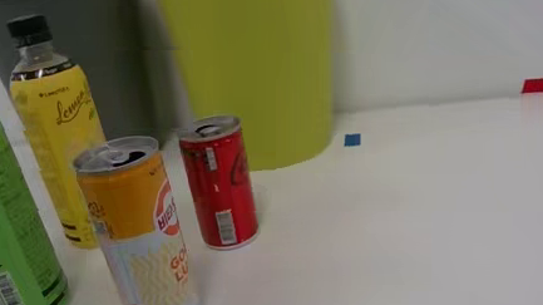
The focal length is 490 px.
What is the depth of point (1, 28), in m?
0.505
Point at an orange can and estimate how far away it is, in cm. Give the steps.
Position in the image: (144, 241)
Endpoints: (103, 253), (179, 227)
Apparent span = sqrt((179 - 103)^2 + (253 - 227)^2) = 80 px
Real span: about 5.0 cm
Distance = focal length * real span / apparent span = 490 * 5.0 / 80 = 30.6 cm
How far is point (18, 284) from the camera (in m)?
0.355
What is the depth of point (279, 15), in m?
0.475
